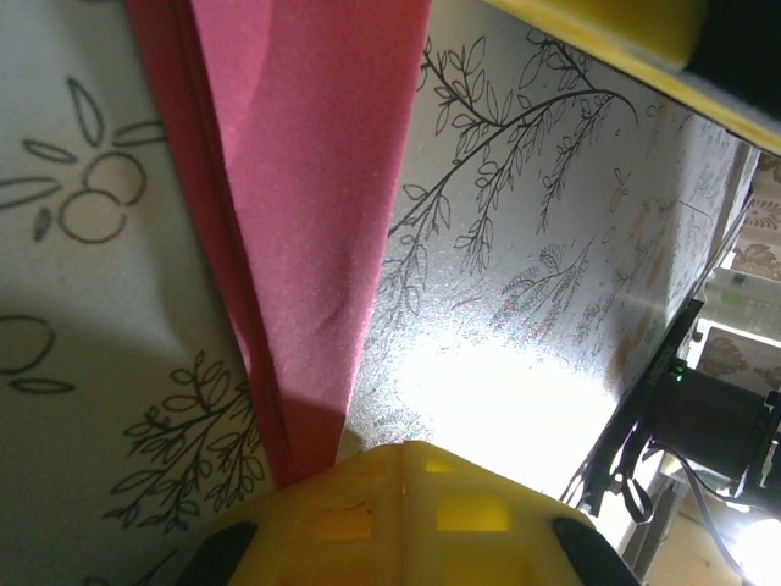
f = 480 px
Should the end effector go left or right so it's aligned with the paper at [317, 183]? Left
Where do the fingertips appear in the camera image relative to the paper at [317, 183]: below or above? Below
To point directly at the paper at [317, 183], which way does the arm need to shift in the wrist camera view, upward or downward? Up
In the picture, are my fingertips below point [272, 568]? No
